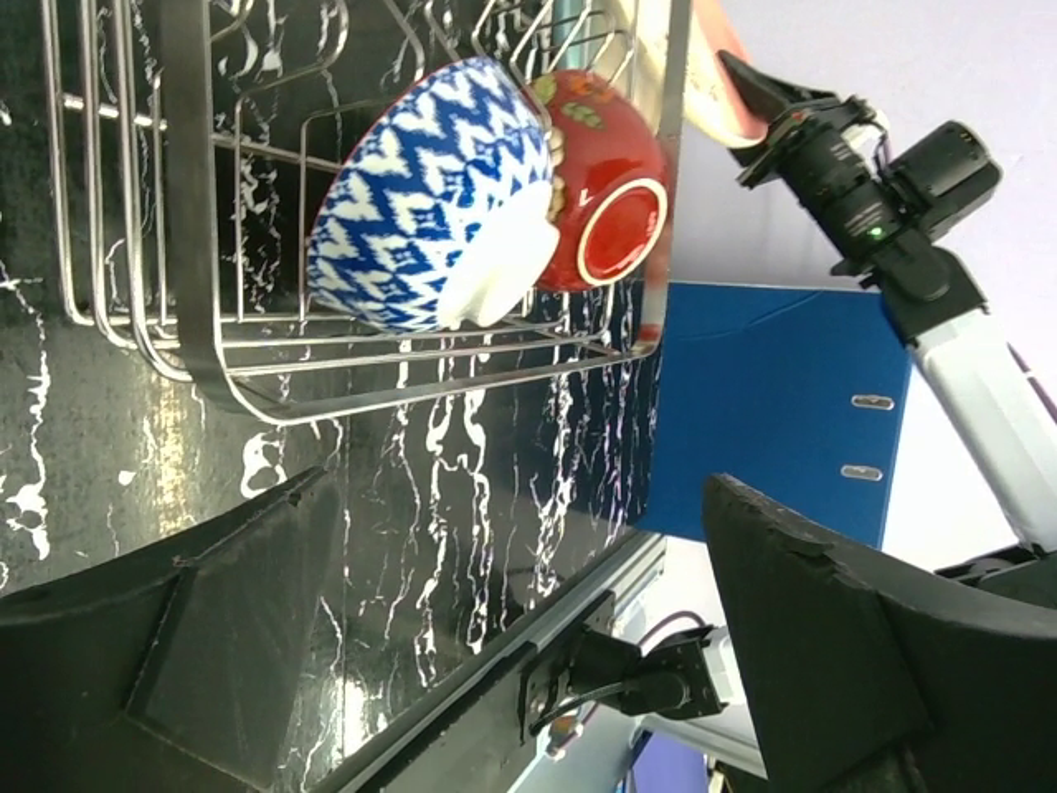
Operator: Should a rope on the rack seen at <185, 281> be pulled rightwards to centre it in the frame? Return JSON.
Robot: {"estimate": "yes"}
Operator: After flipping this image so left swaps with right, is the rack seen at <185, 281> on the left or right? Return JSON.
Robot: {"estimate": "right"}
